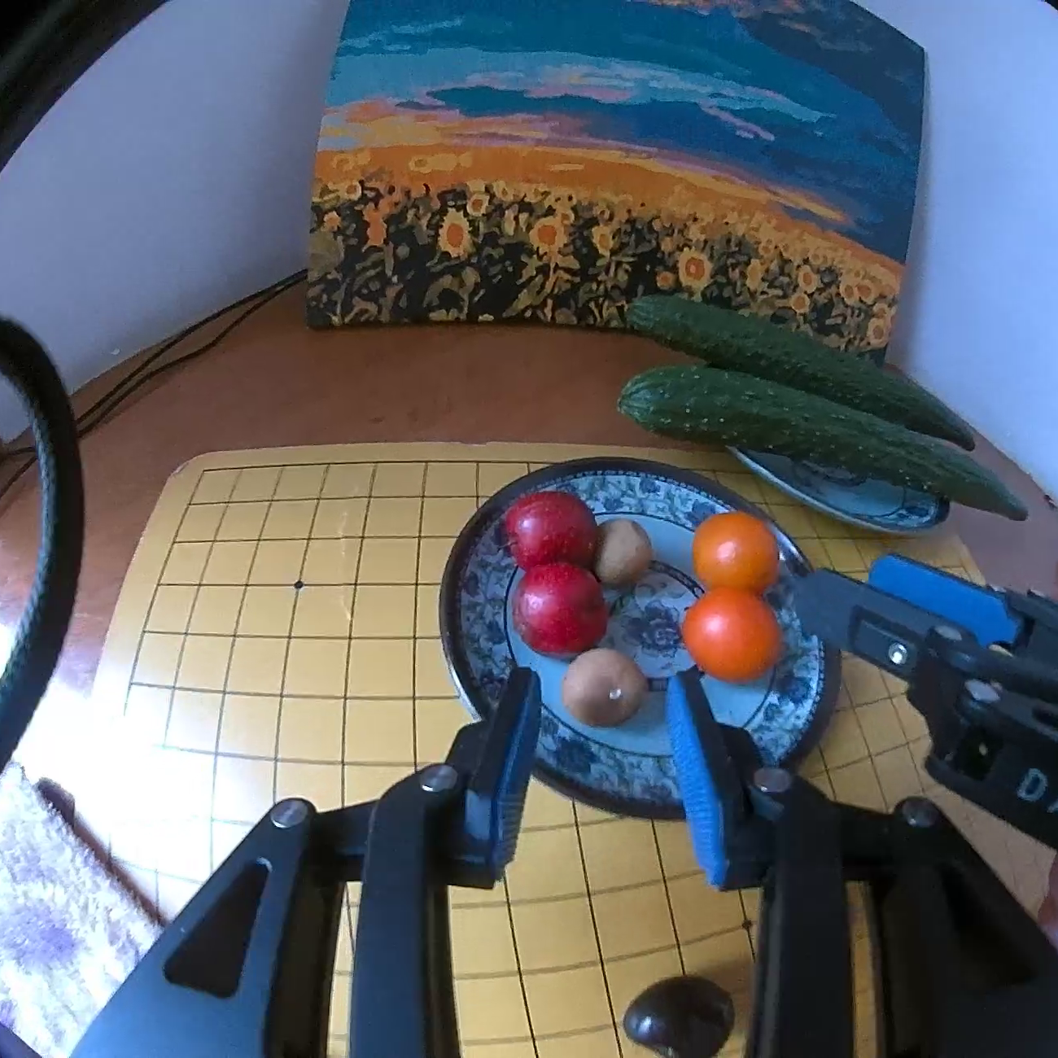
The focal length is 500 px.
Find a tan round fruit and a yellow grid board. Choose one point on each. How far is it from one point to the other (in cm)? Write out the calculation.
Tan round fruit: pixel (605, 688), depth ≈ 13.8 cm
Yellow grid board: pixel (247, 688), depth ≈ 13.4 cm
Difference across the image ≈ 12.2 cm
Depth difference = 13.8 - 13.4 = 0.4 cm
Straight-line distance = √(difference across the image² + depth difference²) = √(12.2² + 0.4²) = 12.2 cm
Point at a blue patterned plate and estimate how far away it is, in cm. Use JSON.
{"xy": [614, 769], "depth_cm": 14.2}
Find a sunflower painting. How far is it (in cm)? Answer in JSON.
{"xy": [519, 159], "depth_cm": 25.0}
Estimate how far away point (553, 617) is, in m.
0.145
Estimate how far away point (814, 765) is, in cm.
16.0
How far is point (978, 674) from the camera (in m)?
0.080
